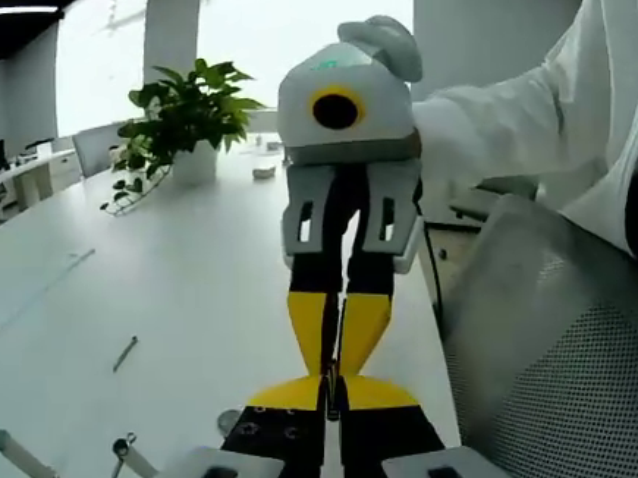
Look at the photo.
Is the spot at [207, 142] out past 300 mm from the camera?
yes

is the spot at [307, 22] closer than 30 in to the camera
no

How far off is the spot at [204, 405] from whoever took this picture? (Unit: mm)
approximately 226 mm

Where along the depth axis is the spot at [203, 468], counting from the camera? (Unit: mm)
approximately 51 mm

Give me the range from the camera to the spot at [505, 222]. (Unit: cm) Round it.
approximately 28 cm

